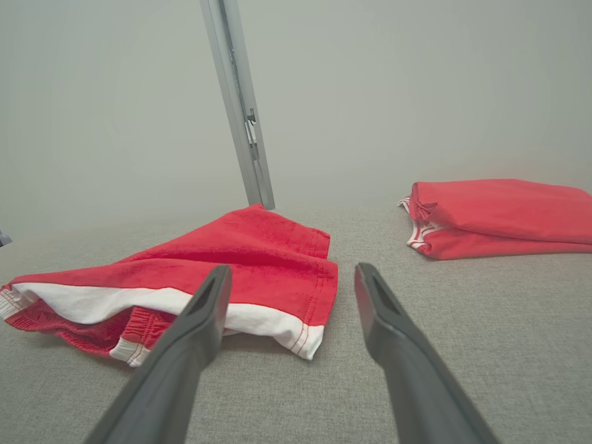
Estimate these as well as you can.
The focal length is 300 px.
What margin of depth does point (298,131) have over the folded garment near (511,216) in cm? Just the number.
43.6
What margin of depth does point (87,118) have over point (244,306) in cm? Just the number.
58.8
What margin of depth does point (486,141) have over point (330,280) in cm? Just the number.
43.5
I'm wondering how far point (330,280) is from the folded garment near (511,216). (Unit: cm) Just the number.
21.4
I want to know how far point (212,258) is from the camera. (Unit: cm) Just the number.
27.0
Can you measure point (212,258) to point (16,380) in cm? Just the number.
19.1
